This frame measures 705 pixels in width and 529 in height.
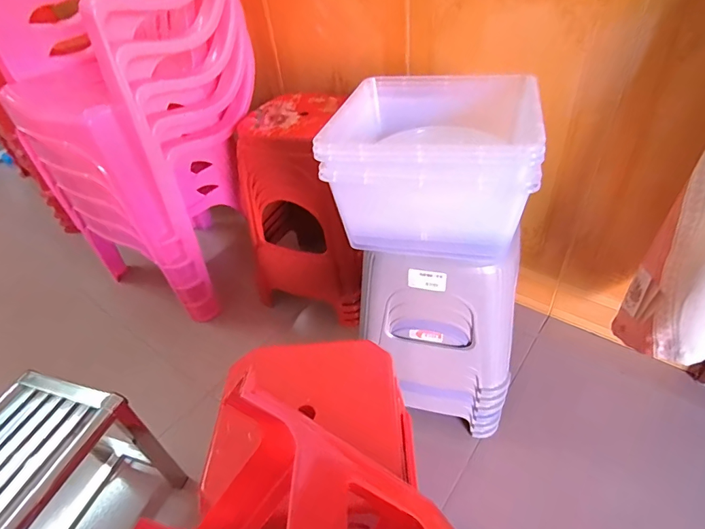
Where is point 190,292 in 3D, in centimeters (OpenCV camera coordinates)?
(-43.4, 7.5, 116.4)

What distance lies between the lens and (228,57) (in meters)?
1.029

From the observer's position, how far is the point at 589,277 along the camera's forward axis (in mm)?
972

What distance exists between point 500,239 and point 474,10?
0.514 meters

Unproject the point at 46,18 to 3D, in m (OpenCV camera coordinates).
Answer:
(-0.772, -0.624, 1.118)

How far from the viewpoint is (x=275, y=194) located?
104.7cm

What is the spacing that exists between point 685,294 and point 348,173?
1.847 feet

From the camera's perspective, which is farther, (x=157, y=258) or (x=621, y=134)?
(x=157, y=258)

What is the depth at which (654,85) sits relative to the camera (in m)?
0.714

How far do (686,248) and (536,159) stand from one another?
1.173 ft

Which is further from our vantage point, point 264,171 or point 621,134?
point 264,171

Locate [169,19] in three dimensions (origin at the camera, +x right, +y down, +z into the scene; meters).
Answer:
(-0.462, -0.624, 1.104)

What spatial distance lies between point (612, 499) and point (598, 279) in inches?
18.03

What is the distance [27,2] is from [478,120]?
45.15 inches

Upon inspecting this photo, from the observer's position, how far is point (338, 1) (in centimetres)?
106.5

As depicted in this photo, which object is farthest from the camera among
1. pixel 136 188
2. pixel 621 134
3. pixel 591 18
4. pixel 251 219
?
pixel 251 219

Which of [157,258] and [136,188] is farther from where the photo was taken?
[157,258]

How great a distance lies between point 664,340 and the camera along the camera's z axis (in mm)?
697

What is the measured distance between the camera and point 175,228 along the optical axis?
106.1 cm

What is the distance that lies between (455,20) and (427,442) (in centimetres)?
89.8

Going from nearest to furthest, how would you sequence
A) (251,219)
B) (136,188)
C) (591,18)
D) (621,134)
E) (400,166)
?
(400,166), (591,18), (621,134), (136,188), (251,219)

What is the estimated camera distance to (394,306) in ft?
2.437

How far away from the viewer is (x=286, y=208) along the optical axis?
1.324 metres
